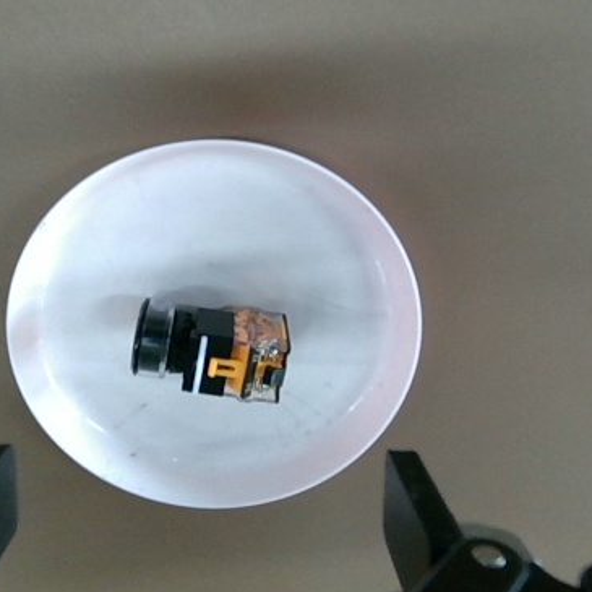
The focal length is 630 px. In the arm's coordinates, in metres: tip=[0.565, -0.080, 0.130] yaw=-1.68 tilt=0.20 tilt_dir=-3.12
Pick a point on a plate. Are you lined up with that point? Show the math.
Plate: pixel (211, 210)
Spot straight below the gripper: (212, 279)
Offset right in the picture ≈ 0.000 m
Offset up in the picture ≈ 0.033 m
Picture right, in the arm's axes = (cos(yaw), sin(yaw)) = (cos(-1.68), sin(-1.68)) = (-0.109, -0.994)
Picture up, in the arm's axes = (-sin(yaw), cos(yaw)) = (0.994, -0.109)
Move = offset right × picture right + offset up × picture up = 0.000 × (-0.109, -0.994) + 0.033 × (0.994, -0.109) = (0.033, -0.004) m
Target = tip + move = (0.565, -0.080) + (0.033, -0.004) = (0.598, -0.084) m
Distance to move = √(0.033² + (-0.004)²) = 0.033 m
Lined up (within 0.02 m)? 0.033 ≥ 0.02, so no
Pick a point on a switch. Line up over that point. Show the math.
Switch: pixel (211, 349)
Spot straight below the gripper: (212, 279)
Offset right in the picture ≈ 0.000 m
Offset up in the picture ≈ -0.019 m
Picture right, in the arm's axes = (cos(yaw), sin(yaw)) = (cos(-1.68), sin(-1.68)) = (-0.109, -0.994)
Picture up, in the arm's axes = (-sin(yaw), cos(yaw)) = (0.994, -0.109)
Move = offset right × picture right + offset up × picture up = 0.000 × (-0.109, -0.994) + (-0.019) × (0.994, -0.109) = (-0.019, 0.002) m
Target = tip + move = (0.565, -0.080) + (-0.019, 0.002) = (0.546, -0.078) m
Distance to move = √((-0.019)² + 0.002²) = 0.019 m
Lined up already (within 0.02 m)? 0.019 < 0.02, so yes
